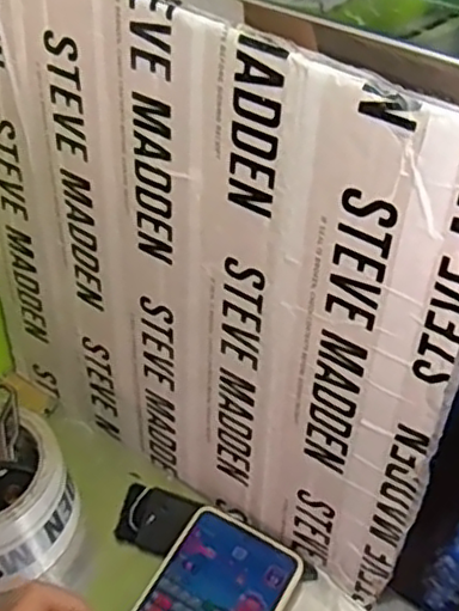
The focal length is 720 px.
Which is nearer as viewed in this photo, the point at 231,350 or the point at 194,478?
the point at 231,350

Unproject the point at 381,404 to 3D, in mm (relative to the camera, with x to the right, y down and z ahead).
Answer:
(75, 49, 350)

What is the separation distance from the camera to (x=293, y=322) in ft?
1.18

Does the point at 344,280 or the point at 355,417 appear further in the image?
the point at 355,417

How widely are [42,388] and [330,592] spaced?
0.893ft

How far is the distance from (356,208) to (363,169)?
0.77 inches

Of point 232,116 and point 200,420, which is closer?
point 232,116

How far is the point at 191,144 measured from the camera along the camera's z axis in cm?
34.5

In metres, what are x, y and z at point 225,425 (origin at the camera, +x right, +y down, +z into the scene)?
(-0.002, 0.074, 0.450)

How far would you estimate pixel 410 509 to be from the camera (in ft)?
1.24

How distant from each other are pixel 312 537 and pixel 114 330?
183mm

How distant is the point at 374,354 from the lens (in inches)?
13.23

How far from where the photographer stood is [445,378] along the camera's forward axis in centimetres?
31.4

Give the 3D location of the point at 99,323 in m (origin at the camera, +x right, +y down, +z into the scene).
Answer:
(-0.086, 0.011, 0.487)

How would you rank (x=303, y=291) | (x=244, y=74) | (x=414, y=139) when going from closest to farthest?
(x=414, y=139) → (x=244, y=74) → (x=303, y=291)

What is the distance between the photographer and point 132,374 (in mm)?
490

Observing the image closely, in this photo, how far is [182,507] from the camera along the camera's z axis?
512 millimetres

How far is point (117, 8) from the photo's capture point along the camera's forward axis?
13.08 inches

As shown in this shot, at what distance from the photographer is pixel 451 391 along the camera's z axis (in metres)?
0.32

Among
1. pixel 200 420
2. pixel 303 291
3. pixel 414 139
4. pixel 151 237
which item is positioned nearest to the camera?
pixel 414 139

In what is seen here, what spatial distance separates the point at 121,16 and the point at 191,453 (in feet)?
0.95

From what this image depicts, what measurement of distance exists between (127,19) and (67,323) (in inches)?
9.37

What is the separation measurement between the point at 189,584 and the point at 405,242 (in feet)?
0.91
